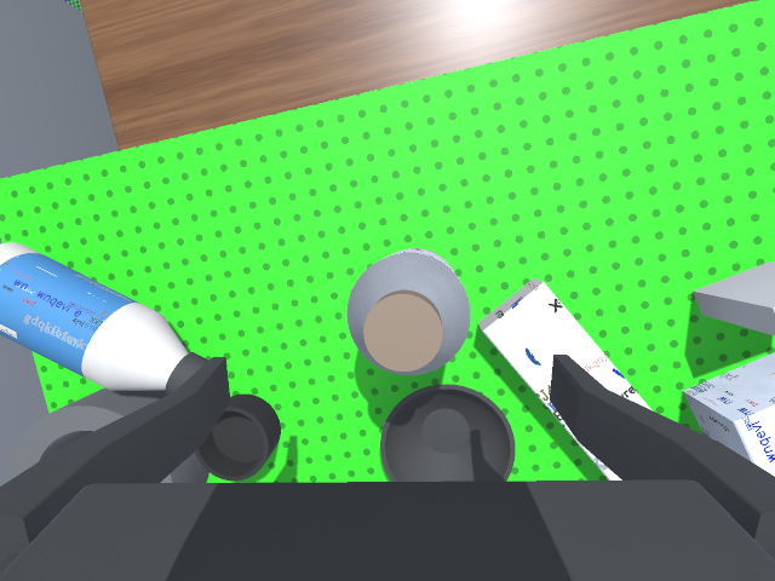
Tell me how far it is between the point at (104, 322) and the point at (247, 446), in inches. 4.8
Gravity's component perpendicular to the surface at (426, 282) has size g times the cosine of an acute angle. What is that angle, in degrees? 59
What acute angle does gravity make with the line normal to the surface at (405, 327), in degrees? 0
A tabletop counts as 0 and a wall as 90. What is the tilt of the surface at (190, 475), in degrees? 90
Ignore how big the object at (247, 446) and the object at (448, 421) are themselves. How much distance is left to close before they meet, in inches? 2.9
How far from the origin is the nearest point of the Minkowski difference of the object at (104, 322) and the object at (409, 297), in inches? 4.3
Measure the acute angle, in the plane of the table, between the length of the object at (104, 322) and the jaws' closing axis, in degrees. 26
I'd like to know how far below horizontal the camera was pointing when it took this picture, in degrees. 81
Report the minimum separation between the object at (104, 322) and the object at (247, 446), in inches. 0.5
